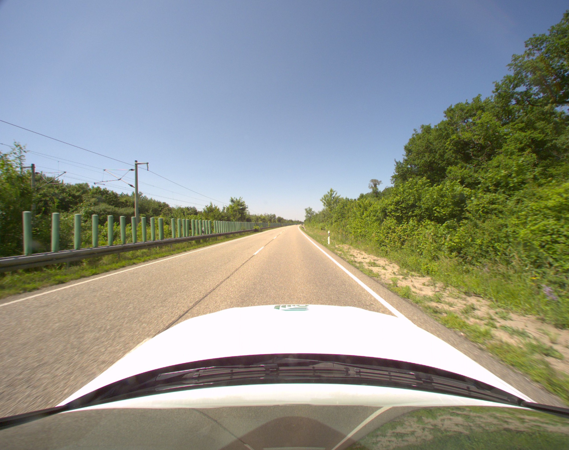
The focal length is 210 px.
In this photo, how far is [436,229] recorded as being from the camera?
343 inches

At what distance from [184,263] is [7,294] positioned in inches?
166

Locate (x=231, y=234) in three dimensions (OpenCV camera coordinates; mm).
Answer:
(-7138, 1294, 26689)

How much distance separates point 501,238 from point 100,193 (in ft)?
203

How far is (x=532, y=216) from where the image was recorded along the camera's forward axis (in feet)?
16.4

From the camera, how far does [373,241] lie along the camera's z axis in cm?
1392

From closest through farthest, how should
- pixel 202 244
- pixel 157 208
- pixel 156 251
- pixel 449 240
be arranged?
pixel 449 240, pixel 156 251, pixel 202 244, pixel 157 208

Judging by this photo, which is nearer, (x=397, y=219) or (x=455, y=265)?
(x=455, y=265)

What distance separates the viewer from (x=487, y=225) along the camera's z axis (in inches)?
241

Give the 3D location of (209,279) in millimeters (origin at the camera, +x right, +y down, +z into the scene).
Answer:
(-2143, 1490, 5769)

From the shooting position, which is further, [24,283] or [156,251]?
[156,251]

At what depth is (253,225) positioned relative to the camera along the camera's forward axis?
40.7m

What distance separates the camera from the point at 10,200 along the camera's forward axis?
740 centimetres

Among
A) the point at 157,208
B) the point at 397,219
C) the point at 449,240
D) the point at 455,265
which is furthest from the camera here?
the point at 157,208

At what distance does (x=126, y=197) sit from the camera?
5576 cm

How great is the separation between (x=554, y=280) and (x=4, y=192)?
612 inches

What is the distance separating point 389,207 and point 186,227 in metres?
13.4

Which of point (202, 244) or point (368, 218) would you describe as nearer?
point (202, 244)

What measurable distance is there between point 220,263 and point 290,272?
10.4 ft

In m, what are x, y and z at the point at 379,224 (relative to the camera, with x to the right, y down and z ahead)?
(5.78, 0.04, 13.46)

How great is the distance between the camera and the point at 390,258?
32.5 ft

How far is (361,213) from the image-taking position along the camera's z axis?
1786cm

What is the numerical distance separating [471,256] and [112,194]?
200ft
